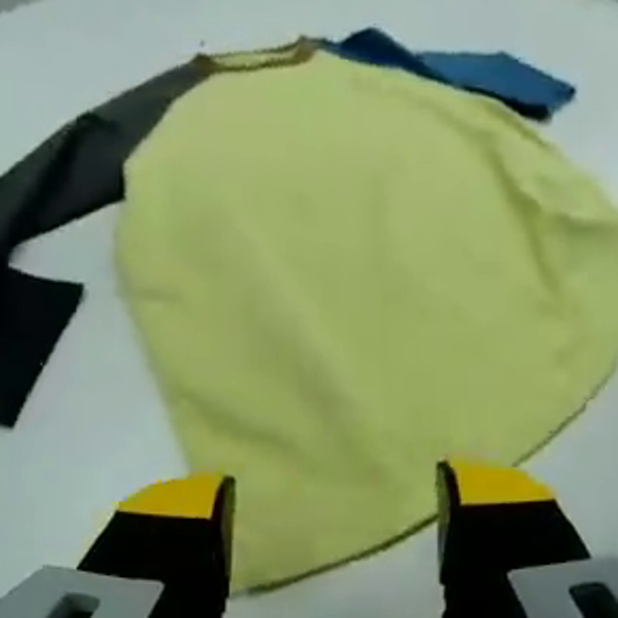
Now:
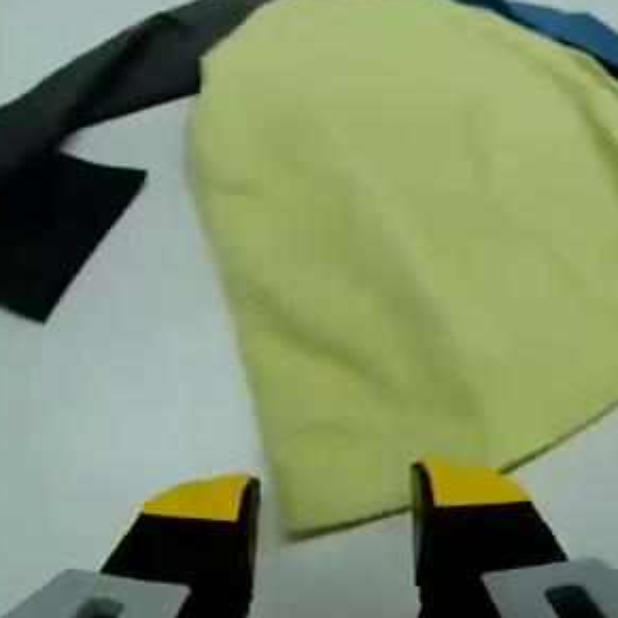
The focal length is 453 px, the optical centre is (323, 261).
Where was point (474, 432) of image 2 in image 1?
[387, 493]
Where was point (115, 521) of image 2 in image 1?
hidden
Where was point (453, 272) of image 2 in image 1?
[360, 351]
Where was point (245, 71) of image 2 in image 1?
[164, 172]
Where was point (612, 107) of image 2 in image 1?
[523, 152]
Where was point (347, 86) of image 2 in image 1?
[259, 176]
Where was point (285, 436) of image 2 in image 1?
hidden
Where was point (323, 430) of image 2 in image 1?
[253, 504]
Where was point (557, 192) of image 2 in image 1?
[463, 254]
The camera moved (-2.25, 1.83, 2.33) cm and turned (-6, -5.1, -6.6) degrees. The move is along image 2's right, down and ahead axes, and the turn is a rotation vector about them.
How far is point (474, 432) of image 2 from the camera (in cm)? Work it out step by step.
Same point in image 1: (387, 493)
Lens distortion: too large to triangulate
Depth ≈ 14.4 cm
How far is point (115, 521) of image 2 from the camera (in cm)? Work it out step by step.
Same point in image 1: hidden, so can't triangulate
Depth ≈ 11.9 cm
